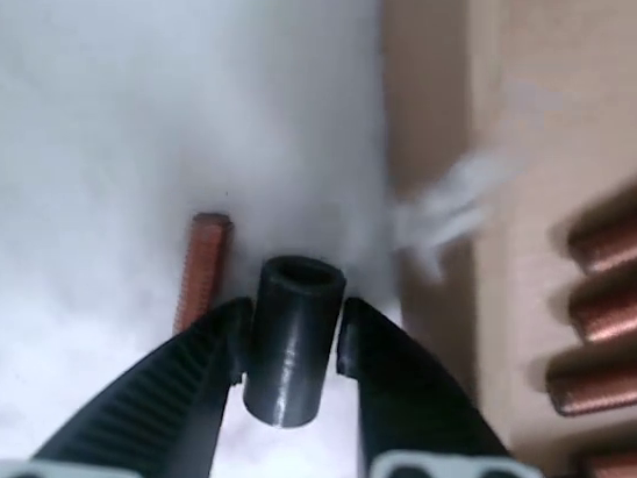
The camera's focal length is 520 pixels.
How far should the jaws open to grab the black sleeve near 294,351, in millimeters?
About 18 mm.

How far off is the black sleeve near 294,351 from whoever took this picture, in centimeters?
About 11.5 cm.

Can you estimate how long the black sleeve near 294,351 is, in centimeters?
About 4.0 cm.

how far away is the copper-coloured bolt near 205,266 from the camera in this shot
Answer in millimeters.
About 115 mm.

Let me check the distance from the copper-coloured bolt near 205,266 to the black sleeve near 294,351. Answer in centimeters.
About 2.7 cm.

